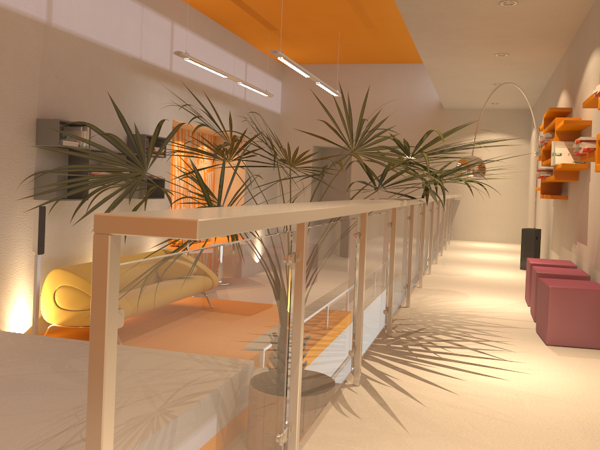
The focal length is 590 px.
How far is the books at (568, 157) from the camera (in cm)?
513.2
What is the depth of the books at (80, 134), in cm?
613.2
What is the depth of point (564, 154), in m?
5.20
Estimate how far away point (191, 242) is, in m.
9.39
